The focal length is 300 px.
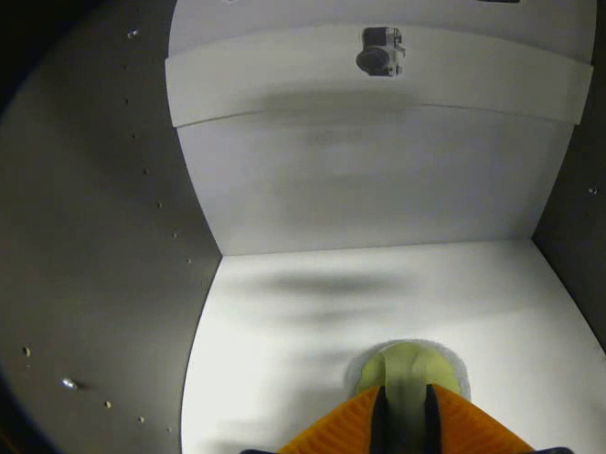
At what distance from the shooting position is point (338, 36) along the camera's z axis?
0.618 feet

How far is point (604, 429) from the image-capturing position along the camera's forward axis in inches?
2.80

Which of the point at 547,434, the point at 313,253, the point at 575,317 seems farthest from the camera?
the point at 313,253

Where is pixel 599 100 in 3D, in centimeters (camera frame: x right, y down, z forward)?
(24.1, -14.7, 13.5)

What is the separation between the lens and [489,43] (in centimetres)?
16.3

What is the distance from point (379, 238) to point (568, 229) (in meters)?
0.20

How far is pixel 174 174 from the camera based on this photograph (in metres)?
0.25

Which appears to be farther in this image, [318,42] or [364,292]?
[364,292]

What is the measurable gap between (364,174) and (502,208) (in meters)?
0.16

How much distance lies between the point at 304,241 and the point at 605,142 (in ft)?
1.05

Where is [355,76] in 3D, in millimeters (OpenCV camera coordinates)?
(31, -139, 208)

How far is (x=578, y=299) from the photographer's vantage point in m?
0.18

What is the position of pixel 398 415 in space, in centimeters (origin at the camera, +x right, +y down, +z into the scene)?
(3.6, 10.0, 10.5)

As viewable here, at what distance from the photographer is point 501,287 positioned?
0.738ft

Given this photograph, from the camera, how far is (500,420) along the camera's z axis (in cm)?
12.4

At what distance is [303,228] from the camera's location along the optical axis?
309 millimetres

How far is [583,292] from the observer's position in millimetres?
170

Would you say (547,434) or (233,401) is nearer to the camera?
(547,434)

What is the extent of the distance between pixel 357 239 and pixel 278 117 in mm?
164

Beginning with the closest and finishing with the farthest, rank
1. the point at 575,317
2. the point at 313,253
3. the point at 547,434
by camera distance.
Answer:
the point at 547,434
the point at 575,317
the point at 313,253

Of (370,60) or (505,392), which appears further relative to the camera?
(370,60)

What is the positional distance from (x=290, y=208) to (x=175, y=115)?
16.0 centimetres

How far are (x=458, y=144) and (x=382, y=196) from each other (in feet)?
0.30
